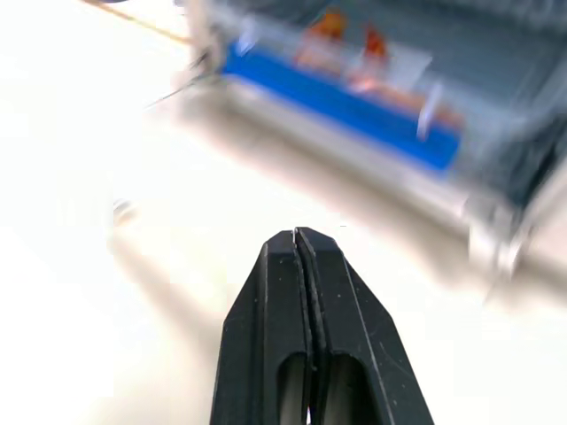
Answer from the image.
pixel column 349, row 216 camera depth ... 23.0 cm
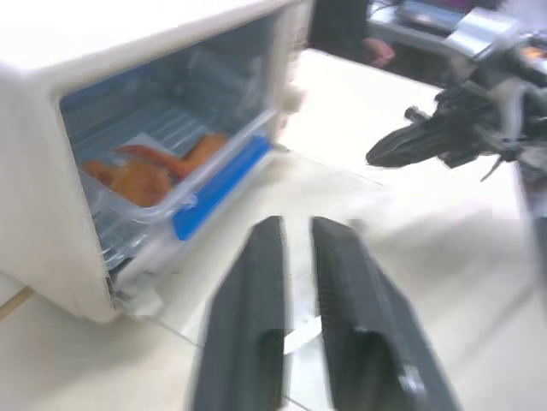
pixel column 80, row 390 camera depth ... 20.9 cm
